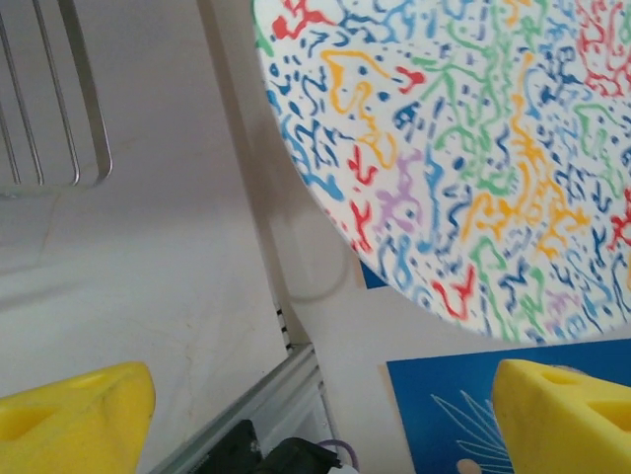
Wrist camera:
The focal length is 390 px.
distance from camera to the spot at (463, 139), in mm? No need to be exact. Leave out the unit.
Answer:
153
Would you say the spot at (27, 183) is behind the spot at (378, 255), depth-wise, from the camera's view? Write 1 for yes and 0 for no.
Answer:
1
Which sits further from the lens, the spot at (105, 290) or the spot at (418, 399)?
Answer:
spot at (418, 399)
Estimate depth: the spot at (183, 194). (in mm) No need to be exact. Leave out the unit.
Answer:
480
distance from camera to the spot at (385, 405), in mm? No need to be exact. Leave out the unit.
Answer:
652
